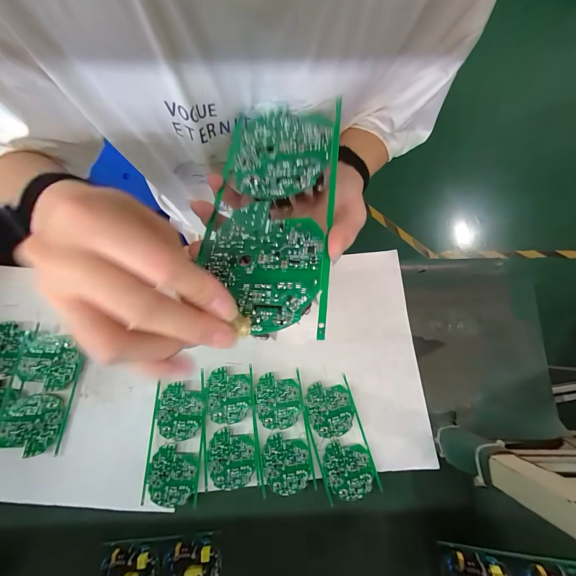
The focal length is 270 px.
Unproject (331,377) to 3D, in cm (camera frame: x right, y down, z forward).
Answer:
(8.4, 17.3, 52.2)

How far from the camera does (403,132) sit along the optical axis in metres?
0.324

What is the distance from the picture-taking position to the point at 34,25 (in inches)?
6.95

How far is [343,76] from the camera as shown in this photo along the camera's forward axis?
0.223m

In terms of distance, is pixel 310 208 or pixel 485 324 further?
pixel 485 324

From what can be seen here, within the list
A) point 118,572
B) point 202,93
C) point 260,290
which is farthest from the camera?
point 118,572

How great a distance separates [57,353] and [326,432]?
517mm

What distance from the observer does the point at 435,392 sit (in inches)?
20.54

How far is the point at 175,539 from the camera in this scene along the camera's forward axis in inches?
18.65

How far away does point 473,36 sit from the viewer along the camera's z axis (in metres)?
0.217

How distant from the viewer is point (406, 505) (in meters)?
0.481

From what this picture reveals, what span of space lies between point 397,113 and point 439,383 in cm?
48.0

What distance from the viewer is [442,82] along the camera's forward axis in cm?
24.8

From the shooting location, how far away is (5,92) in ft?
0.661

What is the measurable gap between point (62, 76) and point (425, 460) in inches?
27.00

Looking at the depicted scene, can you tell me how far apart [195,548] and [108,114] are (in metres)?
0.645

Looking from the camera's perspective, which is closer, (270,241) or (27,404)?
(270,241)

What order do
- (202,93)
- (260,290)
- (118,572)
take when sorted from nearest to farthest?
(260,290) < (202,93) < (118,572)

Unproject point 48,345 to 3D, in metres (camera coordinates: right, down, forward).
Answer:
(-0.440, 0.106, 0.494)

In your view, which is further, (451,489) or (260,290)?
(451,489)

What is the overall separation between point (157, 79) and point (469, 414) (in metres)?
0.667

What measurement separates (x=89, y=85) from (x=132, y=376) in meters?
0.463

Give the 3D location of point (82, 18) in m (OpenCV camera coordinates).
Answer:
(-0.133, -0.174, 0.174)
